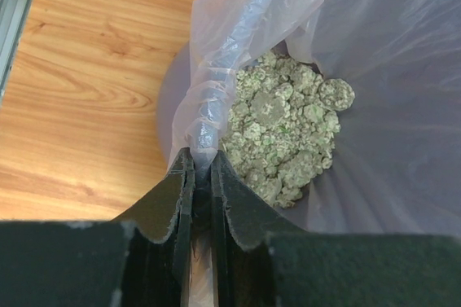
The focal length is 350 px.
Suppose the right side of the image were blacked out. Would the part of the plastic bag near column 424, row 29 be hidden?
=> yes
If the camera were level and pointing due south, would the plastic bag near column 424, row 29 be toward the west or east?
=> west
